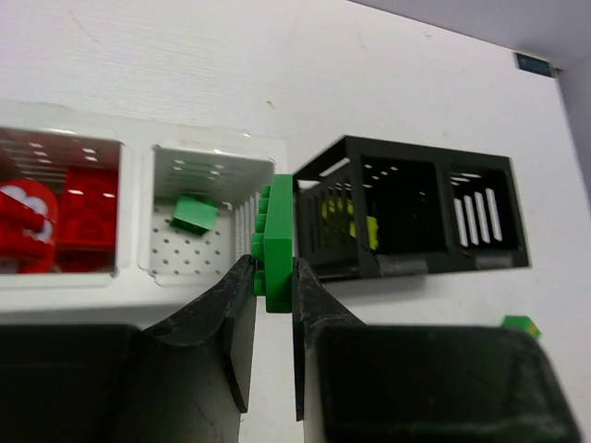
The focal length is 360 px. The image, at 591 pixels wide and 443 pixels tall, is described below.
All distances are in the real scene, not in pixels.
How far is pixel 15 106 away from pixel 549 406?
0.237 meters

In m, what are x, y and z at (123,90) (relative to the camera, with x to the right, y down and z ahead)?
(-0.155, -0.126, 0.338)

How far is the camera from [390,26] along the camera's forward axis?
1.661 ft

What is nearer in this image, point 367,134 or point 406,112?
point 367,134

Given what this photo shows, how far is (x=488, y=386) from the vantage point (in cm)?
3.0

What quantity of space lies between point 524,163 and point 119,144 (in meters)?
0.601

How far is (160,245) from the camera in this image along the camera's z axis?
0.983ft

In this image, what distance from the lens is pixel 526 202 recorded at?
0.555 metres

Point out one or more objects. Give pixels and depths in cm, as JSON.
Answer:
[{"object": "green lego", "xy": [195, 215], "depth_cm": 28.5}, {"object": "black container", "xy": [406, 217], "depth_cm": 33.4}, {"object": "white container", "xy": [199, 160], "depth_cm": 23.1}]

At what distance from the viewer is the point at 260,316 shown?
0.349 meters

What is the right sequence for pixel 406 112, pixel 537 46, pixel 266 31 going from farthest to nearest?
pixel 537 46
pixel 406 112
pixel 266 31

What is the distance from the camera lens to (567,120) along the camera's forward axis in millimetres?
653

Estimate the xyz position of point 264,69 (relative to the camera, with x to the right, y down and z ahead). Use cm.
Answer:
(-2.7, -17.4, 40.6)

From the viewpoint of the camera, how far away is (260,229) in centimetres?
13.9

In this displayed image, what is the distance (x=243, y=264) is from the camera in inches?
5.16

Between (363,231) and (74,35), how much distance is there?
0.315 meters

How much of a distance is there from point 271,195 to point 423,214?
0.206 m

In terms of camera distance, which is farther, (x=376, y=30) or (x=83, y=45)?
(x=376, y=30)
